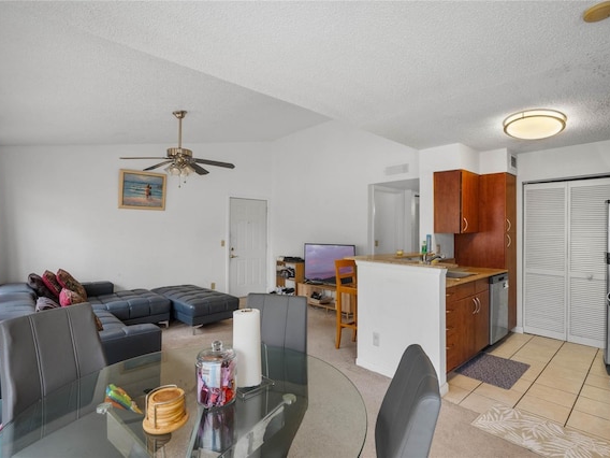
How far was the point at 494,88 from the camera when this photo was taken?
7.38ft

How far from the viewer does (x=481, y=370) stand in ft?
10.0

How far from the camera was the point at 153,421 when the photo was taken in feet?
3.81

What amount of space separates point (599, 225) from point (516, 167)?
3.42 feet

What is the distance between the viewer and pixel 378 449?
1.23m

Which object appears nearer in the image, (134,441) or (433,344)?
(134,441)

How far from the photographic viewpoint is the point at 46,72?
89.5 inches

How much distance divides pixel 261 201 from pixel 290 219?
762 millimetres

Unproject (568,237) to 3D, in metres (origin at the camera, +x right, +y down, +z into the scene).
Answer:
(3.01, 0.09, 3.77)

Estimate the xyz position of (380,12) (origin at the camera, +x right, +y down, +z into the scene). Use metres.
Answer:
(0.34, -0.97, 1.45)

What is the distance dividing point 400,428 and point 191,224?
17.3 feet

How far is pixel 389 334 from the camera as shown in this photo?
2920 mm

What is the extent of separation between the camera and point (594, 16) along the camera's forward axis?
1476mm

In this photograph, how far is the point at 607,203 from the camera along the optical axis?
3.11m

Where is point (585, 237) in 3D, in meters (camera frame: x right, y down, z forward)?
(3.11, 0.09, 3.66)

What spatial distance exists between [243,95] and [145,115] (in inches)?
45.2

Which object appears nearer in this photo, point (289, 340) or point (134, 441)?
point (134, 441)

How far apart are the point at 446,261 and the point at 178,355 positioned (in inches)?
128

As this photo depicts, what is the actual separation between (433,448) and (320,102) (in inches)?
95.9

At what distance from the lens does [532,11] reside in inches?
57.3

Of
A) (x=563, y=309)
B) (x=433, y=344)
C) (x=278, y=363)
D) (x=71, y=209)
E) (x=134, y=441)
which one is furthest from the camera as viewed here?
(x=71, y=209)

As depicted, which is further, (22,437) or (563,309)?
(563,309)

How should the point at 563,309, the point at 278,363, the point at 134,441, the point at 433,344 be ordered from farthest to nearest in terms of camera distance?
the point at 563,309 → the point at 433,344 → the point at 278,363 → the point at 134,441
